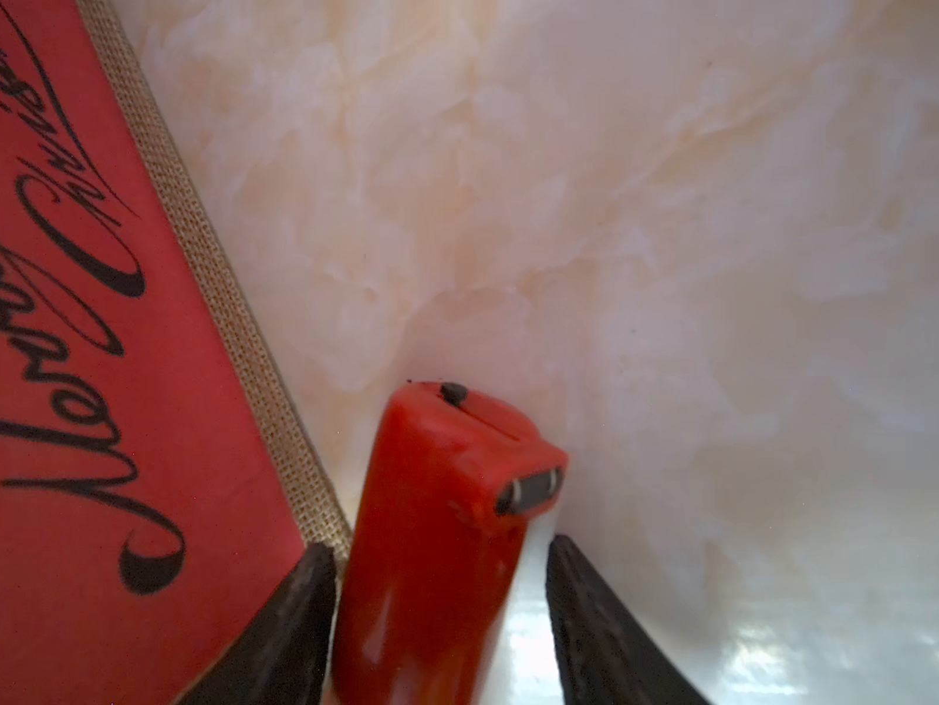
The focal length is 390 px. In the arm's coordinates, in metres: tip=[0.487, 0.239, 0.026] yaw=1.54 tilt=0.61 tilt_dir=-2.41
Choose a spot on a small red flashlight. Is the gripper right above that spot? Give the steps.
Small red flashlight: pixel (439, 519)
Going straight down, the gripper lands at: (443, 564)
Error right in the picture ≈ 0.008 m
Error up in the picture ≈ 0.021 m
Picture right, in the arm's axes = (cos(yaw), sin(yaw)) = (cos(1.54), sin(1.54)) = (0.031, 1.000)
Picture up, in the arm's axes = (-sin(yaw), cos(yaw)) = (-1.000, 0.031)
Move = error right · picture right + error up · picture up = 0.008 · (0.031, 1.000) + 0.021 · (-1.000, 0.031) = (-0.021, 0.009) m
Target = tip + move = (0.487, 0.239) + (-0.021, 0.009) = (0.466, 0.248) m
Length of the move = √((-0.021)² + 0.009²) = 0.023 m
Lined up (within 0.02 m)? 0.023 ≥ 0.02, so no
